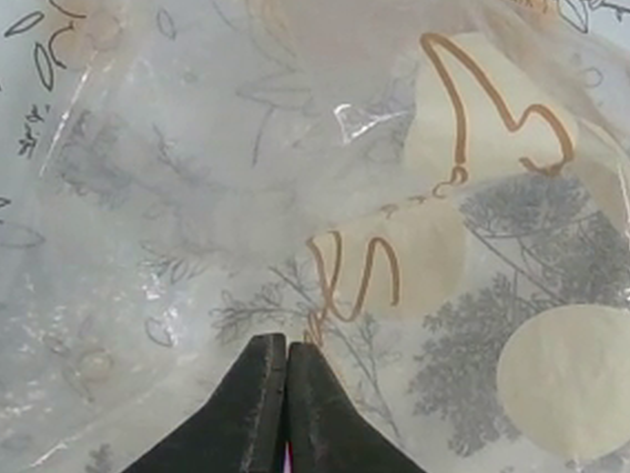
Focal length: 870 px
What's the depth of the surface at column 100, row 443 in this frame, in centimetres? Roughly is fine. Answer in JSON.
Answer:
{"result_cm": 18}
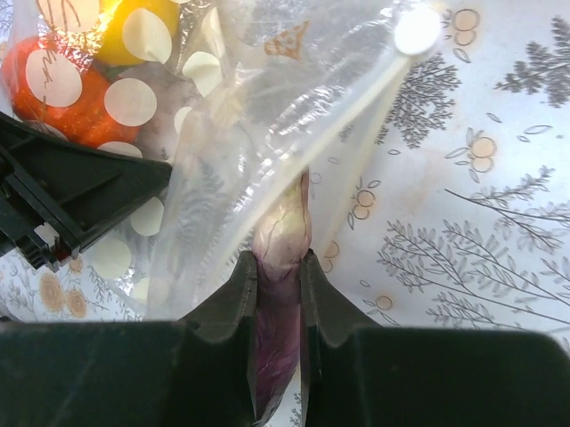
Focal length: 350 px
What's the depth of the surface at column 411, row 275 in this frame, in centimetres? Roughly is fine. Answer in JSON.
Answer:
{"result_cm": 18}
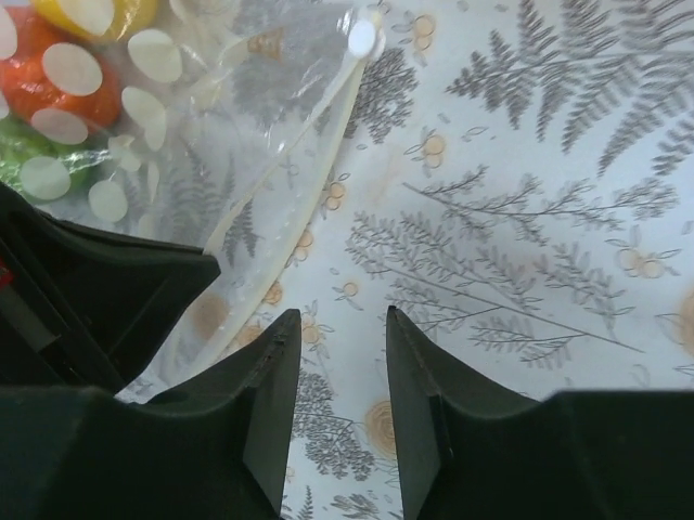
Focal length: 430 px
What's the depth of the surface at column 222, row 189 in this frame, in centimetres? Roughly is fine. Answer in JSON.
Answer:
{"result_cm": 28}
